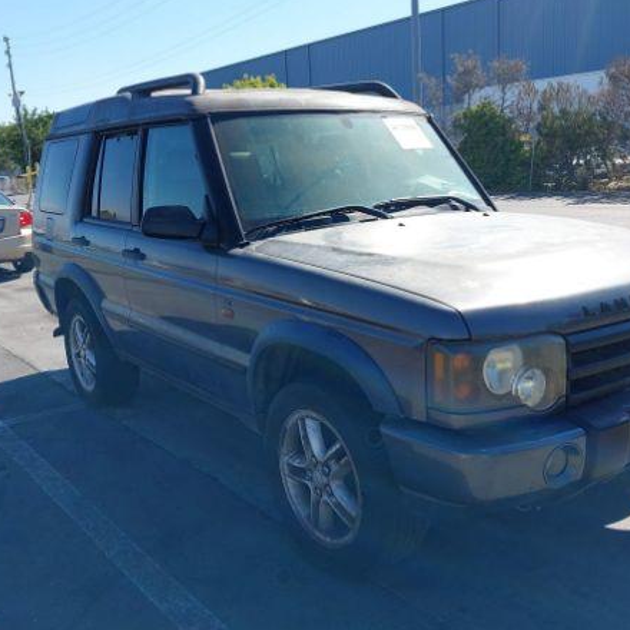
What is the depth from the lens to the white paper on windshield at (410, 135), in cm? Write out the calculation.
Edges: (383, 119), (432, 147)
Actual size parallel to the image plane ≈ 33.5 cm
Apparent size = √((432 − 383)² + (147 − 119)²) = 56 px
Focal length ≈ 770 px
Depth = focal length × actual size / apparent size = 770 × 33.5 / 56 = 460.6 cm
